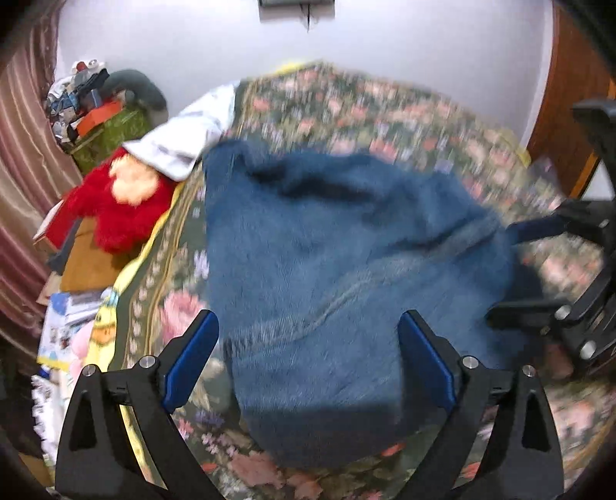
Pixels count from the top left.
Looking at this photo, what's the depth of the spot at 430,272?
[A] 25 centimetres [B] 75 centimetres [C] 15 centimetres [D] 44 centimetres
C
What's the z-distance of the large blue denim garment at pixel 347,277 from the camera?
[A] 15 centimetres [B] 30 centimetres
A
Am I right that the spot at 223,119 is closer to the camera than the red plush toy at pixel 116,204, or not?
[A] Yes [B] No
B
